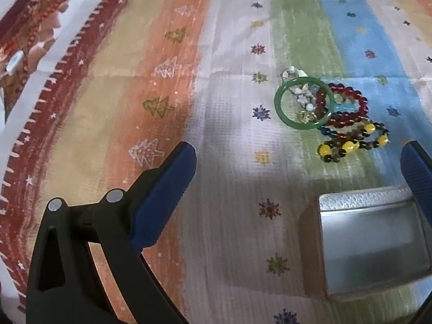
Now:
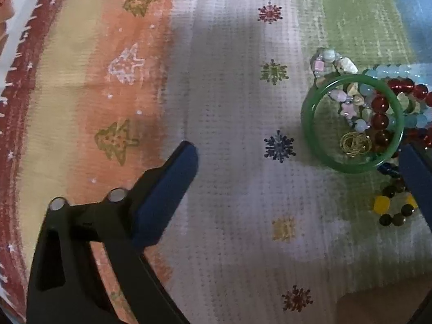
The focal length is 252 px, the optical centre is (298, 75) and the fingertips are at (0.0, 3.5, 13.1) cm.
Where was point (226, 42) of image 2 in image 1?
[231, 61]
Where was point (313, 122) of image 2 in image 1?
[280, 103]
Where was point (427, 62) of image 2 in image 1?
[355, 77]
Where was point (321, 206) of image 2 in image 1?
[285, 148]
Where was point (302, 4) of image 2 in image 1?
[277, 45]
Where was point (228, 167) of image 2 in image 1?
[230, 121]
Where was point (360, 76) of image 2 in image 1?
[308, 78]
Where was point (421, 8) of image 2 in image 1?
[355, 48]
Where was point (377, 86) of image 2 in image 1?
[321, 85]
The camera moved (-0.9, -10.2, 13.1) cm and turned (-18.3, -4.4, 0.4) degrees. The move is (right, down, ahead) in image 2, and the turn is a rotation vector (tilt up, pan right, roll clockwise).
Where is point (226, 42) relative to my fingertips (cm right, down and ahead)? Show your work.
Match in image 1: (231, 61)
Lens distortion: small
Corrected for the turn = (231, 61) rotated by (18.3, 4.4, -0.4) degrees = (247, -23)
Parallax in y = -23 − 42 = -65 px
Pixels from centre = -23 − 75 = -98 px
Depth = (focal length × move down − pixels from centre × move ahead) / parallax = (252 × (-10.2) − (-98) × 13.1) / (-65) = (-2570.4 − (-1283.8)) / (-65) = -1286.6 / (-65) = 19.8 cm
Right of the camera ≈ -5.9 cm
Down from the camera ≈ -2.7 cm
From the fingertips = (right, down, depth) − fingertips = (-5.9, -2.7, 19.8) − (0.0, 3.5, 13.1) = (-5.9, -6.2, 6.7) cm
Between the fingers? no
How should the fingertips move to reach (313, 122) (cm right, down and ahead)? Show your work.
Match in image 1: (280, 103)
Lens distortion: small
Corrected for the turn = (280, 103) rotated by (18.3, 4.4, -0.4) degrees = (299, 22)
Parallax in y = 22 − 122 = -100 px
Pixels from centre = 22 − 75 = -53 px
Depth = (focal length × move down − pixels from centre × move ahead) / parallax = (252 × (-10.2) − (-53) × 13.1) / (-100) = (-2570.4 − (-694.3)) / (-100) = -1876.1 / (-100) = 18.8 cm
Right of the camera = (x − centre x) × depth / focal length = (313 − 298) × 18.8 / 252 = 1.1 cm
Down from the camera = (y − centre y) × depth / focal length = (122 − 75) × 18.8 / 252 = 3.5 cm
From the fingertips = (right, down, depth) − fingertips = (1.1, 3.5, 18.8) − (0.0, 3.5, 13.1) = (1.1, 0.0, 5.7) cm
Between the fingers? no
